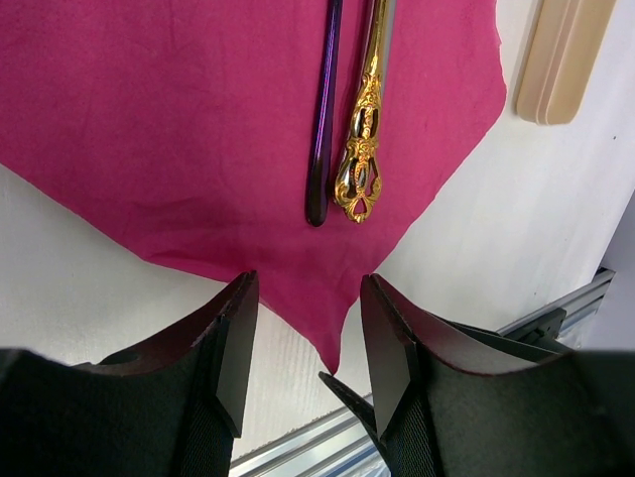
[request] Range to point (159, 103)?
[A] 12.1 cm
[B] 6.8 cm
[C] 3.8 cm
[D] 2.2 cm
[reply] A
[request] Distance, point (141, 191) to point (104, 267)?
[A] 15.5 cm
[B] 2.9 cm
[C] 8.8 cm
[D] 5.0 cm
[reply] B
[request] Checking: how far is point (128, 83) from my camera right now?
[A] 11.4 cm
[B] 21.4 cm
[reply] A
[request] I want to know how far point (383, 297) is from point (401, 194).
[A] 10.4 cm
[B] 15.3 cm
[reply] A
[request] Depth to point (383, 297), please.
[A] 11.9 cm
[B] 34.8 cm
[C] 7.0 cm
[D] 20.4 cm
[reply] A
